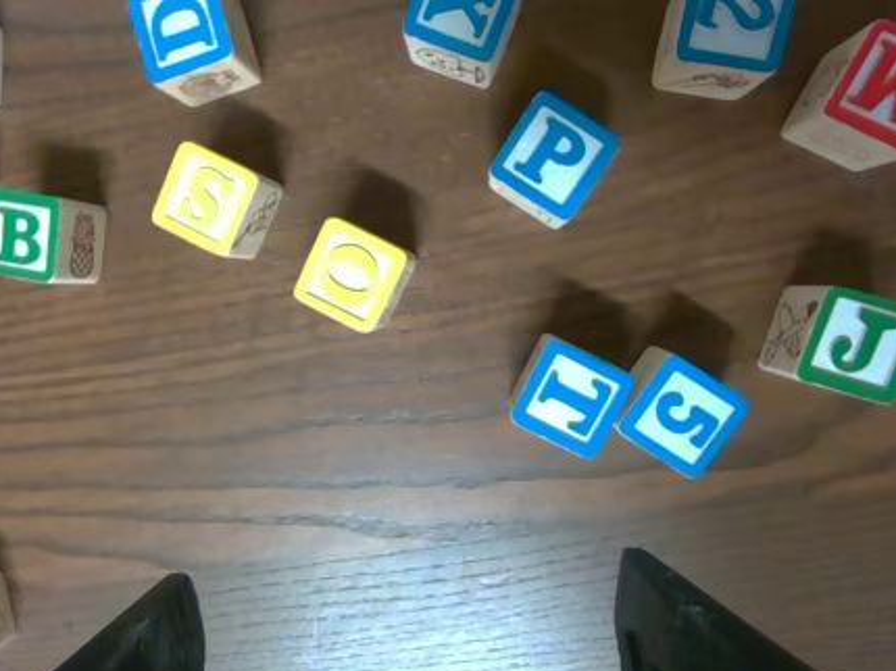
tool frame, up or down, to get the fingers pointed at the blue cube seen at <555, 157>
Move the gripper up.
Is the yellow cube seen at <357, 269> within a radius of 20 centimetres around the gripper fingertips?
yes
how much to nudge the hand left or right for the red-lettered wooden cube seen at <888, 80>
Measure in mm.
Best guess: 142 millimetres to the right.
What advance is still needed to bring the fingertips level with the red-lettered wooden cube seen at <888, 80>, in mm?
Roughly 138 millimetres.
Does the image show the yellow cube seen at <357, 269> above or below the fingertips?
In the image, the yellow cube seen at <357, 269> is above the fingertips.
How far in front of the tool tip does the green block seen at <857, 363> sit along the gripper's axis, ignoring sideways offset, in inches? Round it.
4 inches forward.
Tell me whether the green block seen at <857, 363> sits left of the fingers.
no
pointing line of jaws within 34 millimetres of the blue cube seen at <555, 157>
no
